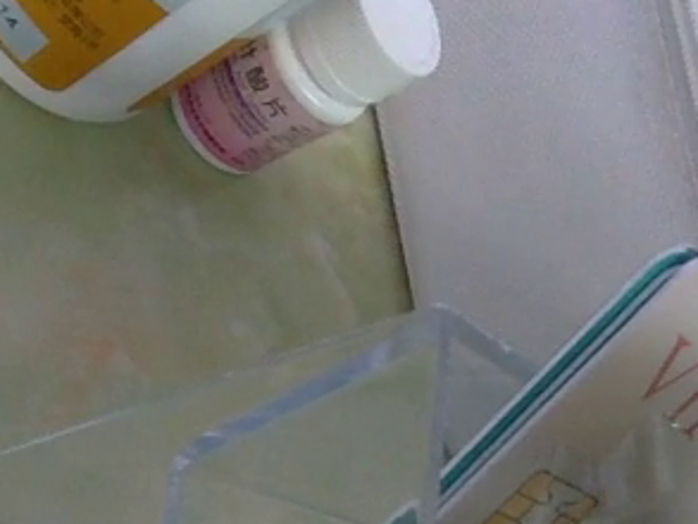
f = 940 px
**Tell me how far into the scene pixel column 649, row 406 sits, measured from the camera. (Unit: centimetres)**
About 8.2 cm

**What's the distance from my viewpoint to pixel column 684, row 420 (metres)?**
About 0.085 m

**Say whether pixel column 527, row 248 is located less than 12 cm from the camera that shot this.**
No

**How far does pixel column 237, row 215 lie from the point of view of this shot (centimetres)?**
About 20.4 cm

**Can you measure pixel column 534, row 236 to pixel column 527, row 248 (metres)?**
About 0.003 m

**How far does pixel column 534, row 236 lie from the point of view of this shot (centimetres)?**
About 21.7 cm

